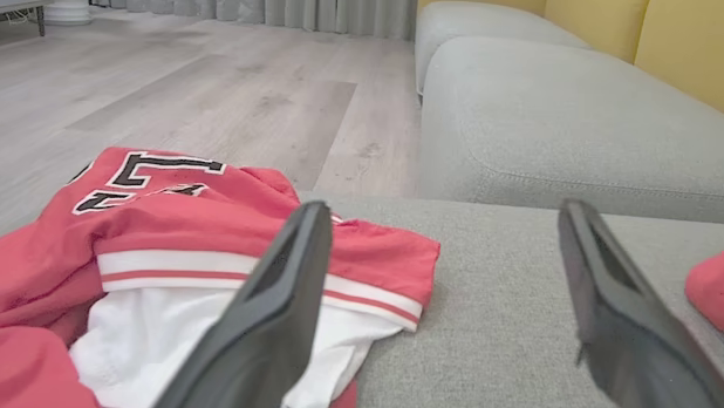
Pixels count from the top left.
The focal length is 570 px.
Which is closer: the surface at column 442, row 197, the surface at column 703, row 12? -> the surface at column 442, row 197
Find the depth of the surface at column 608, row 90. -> 972mm
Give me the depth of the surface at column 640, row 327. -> 73mm
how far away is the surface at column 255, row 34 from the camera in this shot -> 3296mm
